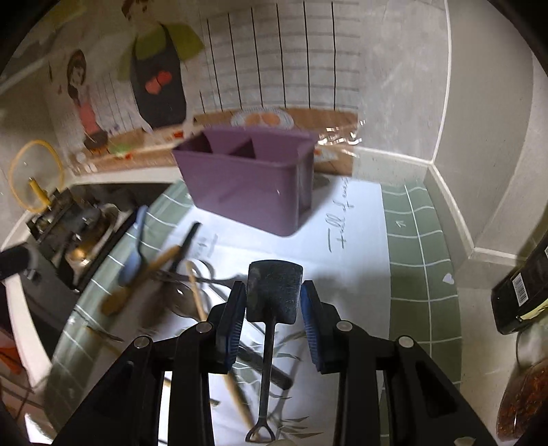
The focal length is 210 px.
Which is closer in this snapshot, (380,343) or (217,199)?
(380,343)

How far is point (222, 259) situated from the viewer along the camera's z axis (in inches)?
9.77

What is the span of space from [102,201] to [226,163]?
40.6 centimetres

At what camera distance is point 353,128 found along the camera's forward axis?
0.294 meters

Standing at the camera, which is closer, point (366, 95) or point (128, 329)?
point (128, 329)

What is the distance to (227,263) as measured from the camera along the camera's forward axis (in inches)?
9.57

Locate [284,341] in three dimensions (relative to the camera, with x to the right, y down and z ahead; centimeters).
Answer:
(1.0, 9.9, 17.6)

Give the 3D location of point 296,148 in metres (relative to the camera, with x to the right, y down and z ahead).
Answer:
(0.029, -0.104, 0.246)

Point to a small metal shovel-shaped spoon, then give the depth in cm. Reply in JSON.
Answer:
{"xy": [274, 292], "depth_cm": 11.3}

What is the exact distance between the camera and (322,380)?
5.71 inches

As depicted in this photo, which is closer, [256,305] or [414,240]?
[256,305]

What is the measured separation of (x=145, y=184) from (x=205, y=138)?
216mm

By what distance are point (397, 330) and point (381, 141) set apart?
11.12 inches

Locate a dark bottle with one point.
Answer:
(521, 295)

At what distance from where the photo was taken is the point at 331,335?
7.3 centimetres

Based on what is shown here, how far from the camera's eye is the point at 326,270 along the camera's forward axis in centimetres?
22.5

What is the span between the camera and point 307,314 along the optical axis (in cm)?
9.3

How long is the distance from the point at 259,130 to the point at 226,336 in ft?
0.856

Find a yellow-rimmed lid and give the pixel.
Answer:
(33,175)

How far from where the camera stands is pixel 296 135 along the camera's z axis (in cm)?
23.9
